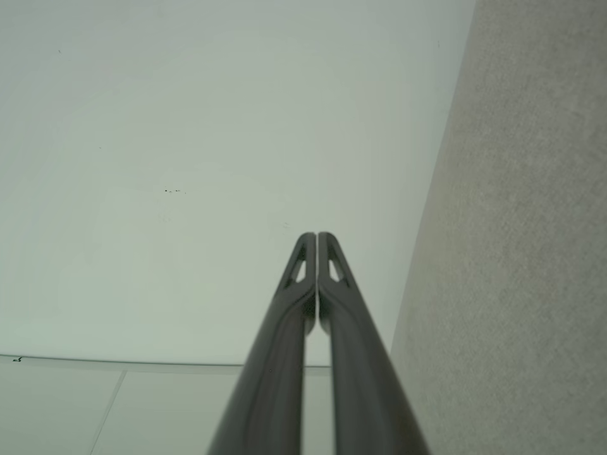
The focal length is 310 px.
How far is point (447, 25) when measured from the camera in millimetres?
472

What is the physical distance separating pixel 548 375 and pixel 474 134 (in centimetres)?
20.0

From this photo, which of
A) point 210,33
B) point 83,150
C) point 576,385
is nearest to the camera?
point 576,385

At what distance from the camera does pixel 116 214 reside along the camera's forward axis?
2.239 ft

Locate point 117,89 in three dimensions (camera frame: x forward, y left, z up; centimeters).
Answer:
(57.4, 34.6, 25.8)

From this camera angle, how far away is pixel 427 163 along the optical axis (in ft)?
1.99

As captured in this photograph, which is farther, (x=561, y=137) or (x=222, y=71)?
(x=222, y=71)

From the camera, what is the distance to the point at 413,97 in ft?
1.77

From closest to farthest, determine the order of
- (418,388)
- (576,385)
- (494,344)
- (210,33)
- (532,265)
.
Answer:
1. (576,385)
2. (532,265)
3. (494,344)
4. (418,388)
5. (210,33)

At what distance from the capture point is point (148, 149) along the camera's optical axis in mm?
634

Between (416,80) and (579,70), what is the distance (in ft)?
1.33

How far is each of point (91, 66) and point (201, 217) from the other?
34.0 cm

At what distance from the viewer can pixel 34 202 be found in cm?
69.5

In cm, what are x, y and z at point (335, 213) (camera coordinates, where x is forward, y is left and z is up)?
(69.5, -7.2, 3.2)

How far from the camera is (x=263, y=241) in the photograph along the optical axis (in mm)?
714

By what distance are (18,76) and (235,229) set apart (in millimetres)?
499

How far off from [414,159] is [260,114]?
1.029ft

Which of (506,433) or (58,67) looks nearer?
(506,433)

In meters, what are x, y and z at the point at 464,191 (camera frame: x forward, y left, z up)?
(0.292, -0.155, 0.035)

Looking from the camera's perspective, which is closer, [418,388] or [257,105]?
[418,388]

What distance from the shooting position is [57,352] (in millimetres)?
918

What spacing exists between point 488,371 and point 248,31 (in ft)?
1.86

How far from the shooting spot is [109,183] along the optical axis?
66.8 centimetres
